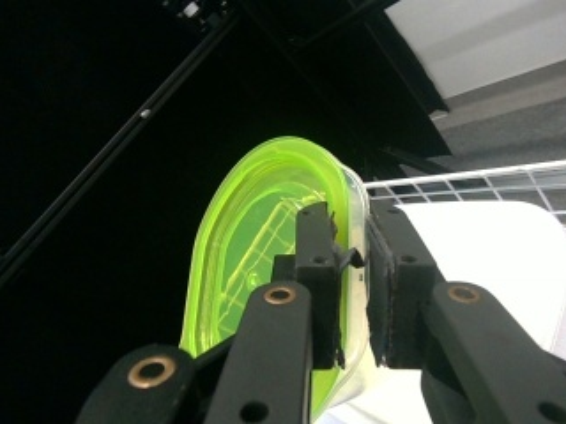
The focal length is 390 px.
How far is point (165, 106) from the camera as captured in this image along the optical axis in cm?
110.5

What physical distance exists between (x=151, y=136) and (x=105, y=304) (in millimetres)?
464

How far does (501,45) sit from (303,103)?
893 millimetres

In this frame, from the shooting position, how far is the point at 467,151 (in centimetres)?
151.8

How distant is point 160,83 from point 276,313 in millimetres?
1162

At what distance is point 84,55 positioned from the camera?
101.1 cm

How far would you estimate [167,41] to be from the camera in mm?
1117

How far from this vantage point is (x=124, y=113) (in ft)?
3.501

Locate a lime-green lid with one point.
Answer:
(267, 257)

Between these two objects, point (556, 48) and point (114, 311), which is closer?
point (114, 311)

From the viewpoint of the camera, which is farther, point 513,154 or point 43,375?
point 513,154

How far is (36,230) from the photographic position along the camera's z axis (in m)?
0.946

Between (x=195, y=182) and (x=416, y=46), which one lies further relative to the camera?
(x=416, y=46)

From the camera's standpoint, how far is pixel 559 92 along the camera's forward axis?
1.368 metres

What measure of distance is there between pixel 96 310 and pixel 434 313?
44.00 inches

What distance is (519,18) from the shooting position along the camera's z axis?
1392 millimetres

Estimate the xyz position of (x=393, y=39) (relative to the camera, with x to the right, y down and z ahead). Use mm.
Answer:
(482, -750, 1630)

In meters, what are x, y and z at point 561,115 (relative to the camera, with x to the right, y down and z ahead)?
(0.998, -0.346, 1.291)
